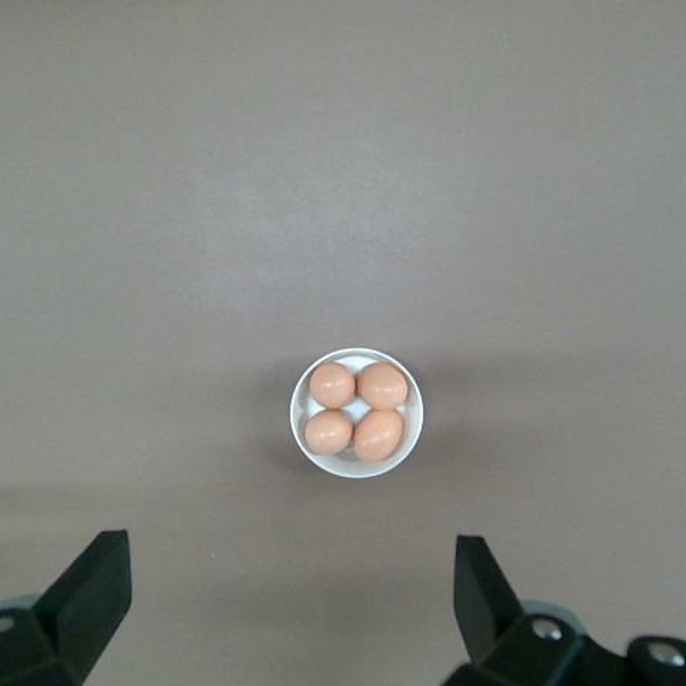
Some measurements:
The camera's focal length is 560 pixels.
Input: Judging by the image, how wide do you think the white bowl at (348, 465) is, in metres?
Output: 0.120 m
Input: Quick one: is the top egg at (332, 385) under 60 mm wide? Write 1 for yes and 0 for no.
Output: 1
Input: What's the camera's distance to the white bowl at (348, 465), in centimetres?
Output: 50.9 cm
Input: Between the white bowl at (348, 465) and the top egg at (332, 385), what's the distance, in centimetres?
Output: 7.9 cm
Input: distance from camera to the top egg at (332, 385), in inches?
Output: 19.3 in
